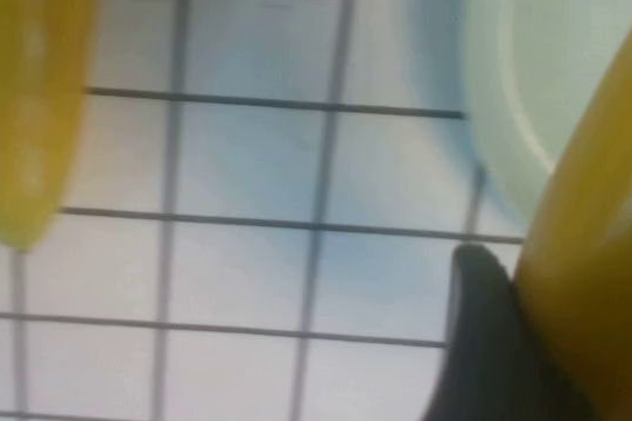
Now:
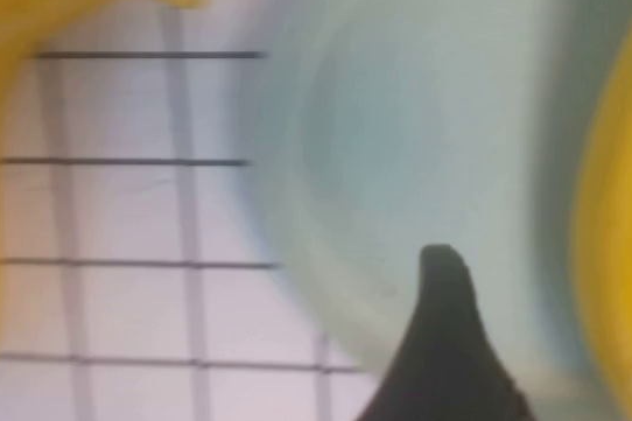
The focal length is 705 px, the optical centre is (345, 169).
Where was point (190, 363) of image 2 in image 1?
[310, 222]
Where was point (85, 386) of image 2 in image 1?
[179, 244]
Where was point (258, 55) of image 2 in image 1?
out of view
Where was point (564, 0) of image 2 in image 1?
out of view
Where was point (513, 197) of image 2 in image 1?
out of view
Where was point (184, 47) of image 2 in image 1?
out of view
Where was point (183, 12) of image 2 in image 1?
out of view
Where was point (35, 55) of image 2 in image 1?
out of view
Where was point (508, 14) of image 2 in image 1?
out of view
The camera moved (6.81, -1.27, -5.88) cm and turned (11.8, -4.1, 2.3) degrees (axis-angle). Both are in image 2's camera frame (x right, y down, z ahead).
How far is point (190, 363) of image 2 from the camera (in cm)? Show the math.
In image 1: (310, 222)
Lens distortion: small
With the camera's turn undone = (310, 222) rotated by (-11.8, 4.1, -2.3) degrees = (366, 373)
Shift in x = 366 − 190 = 176 px
Pixels from centre = 366 − 345 = 21 px
Depth = (focal length × move right − pixels from centre × move ahead) ÷ shift = (705 × 6.81 − 21 × (-5.88)) ÷ 176 = (4801.05 − (-123.48)) ÷ 176 = 4924.53 ÷ 176 = 28.0 cm
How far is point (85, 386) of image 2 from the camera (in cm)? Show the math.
In image 1: (179, 244)
Lens distortion: small
With the camera's turn undone = (179, 244) rotated by (-11.8, 4.1, -2.3) degrees = (232, 400)
Shift in x = 232 − 85 = 147 px
Pixels from centre = 232 − 345 = -113 px
Depth = (focal length × move right − pixels from centre × move ahead) ÷ shift = (705 × 6.81 − (-113) × (-5.88)) ÷ 147 = (4801.05 − 664.44) ÷ 147 = 4136.61 ÷ 147 = 28.1 cm
